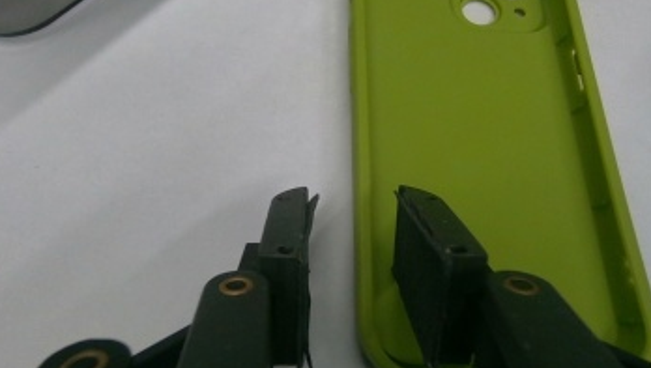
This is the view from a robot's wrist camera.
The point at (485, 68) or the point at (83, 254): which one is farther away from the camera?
point at (485, 68)

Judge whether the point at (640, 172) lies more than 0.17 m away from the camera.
nope

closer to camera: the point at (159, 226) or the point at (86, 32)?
point at (159, 226)

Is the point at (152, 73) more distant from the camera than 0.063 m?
yep

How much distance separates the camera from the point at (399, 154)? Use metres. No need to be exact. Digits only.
0.13

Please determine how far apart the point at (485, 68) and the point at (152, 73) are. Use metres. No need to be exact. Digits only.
0.11

